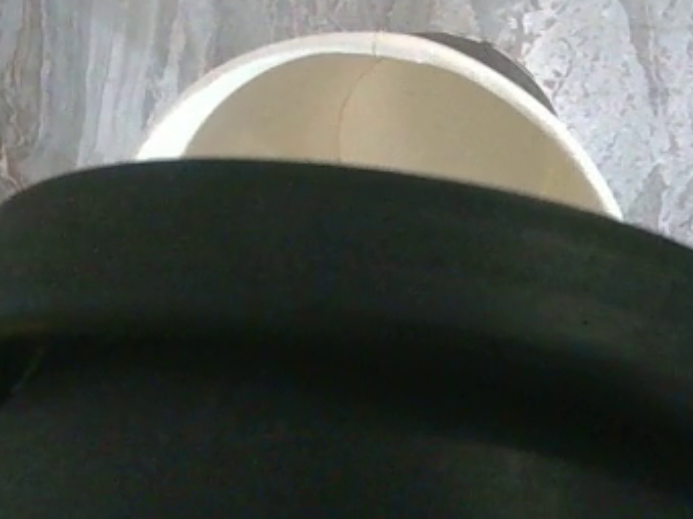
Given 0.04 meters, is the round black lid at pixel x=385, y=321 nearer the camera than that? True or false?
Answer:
False.
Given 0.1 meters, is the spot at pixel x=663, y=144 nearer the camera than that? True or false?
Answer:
False.
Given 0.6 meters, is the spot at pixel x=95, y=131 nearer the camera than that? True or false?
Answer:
True.
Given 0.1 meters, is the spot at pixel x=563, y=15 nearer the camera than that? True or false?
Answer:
False.
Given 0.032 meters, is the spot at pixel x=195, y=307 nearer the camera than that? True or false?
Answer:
False.
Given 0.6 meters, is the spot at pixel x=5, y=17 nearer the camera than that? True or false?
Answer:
True.
